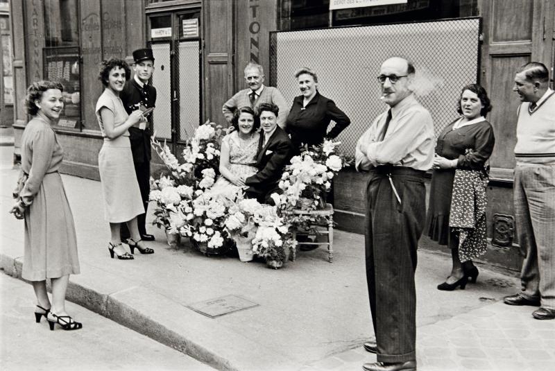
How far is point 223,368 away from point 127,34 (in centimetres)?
870

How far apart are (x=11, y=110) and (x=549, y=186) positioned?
20.3 m

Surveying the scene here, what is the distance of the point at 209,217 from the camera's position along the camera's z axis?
6742 mm

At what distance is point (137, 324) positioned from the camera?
518cm

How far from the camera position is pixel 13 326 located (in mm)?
5207

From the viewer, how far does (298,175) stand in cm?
657

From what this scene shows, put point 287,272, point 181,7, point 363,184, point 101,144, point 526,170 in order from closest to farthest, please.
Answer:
point 526,170, point 287,272, point 363,184, point 181,7, point 101,144

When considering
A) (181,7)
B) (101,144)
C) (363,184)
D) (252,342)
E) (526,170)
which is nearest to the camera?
(252,342)

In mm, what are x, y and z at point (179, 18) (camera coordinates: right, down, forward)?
(-1596, -2719, 10617)

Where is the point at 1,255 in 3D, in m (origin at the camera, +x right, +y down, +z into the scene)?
(-2.99, 0.76, 7.06)

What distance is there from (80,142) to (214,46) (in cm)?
461

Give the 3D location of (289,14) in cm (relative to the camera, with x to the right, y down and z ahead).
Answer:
(16, -231, 881)

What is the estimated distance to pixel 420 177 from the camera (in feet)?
13.3

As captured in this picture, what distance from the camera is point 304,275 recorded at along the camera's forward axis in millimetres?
6309

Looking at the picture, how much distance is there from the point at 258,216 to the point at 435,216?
5.65 ft

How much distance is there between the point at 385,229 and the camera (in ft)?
13.2

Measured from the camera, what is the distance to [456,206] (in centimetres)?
575

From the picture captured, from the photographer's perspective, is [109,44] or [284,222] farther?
[109,44]

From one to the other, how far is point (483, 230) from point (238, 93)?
3.52 meters

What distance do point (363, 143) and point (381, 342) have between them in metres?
1.26

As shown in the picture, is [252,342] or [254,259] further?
[254,259]

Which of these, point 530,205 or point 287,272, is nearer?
point 530,205

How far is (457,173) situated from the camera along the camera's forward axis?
5.79 metres
